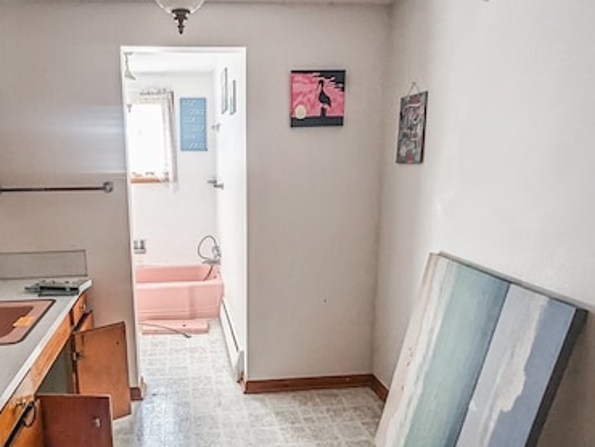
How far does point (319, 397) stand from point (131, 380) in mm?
1145

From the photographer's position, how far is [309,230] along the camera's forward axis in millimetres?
2506

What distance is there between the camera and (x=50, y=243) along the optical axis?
6.87ft

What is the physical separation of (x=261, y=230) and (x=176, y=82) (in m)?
2.30

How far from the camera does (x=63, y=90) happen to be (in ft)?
6.56

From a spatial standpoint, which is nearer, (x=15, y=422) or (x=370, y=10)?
(x=15, y=422)

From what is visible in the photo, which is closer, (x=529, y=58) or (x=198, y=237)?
(x=529, y=58)

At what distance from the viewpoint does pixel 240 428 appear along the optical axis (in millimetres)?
2222

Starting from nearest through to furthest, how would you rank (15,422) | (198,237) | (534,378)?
(15,422) < (534,378) < (198,237)

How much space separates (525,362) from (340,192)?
1280 millimetres

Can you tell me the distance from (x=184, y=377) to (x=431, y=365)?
5.15ft

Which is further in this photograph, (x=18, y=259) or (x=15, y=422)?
(x=18, y=259)

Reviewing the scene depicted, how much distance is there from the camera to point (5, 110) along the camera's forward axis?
1.92 m

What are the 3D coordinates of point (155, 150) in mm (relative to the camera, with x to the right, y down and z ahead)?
(-1445, -730, 3992)

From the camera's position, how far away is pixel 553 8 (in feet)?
4.93

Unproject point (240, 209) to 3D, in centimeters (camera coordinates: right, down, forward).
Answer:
(-38, -8, 259)

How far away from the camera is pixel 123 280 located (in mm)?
2229

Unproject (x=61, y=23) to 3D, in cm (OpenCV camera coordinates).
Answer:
(-121, -103, 195)

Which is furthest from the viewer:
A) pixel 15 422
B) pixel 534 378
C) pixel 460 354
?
pixel 460 354

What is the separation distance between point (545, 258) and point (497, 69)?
70 cm

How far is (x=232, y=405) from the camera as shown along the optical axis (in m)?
2.42

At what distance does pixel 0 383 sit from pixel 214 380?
175 cm

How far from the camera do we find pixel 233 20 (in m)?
2.21
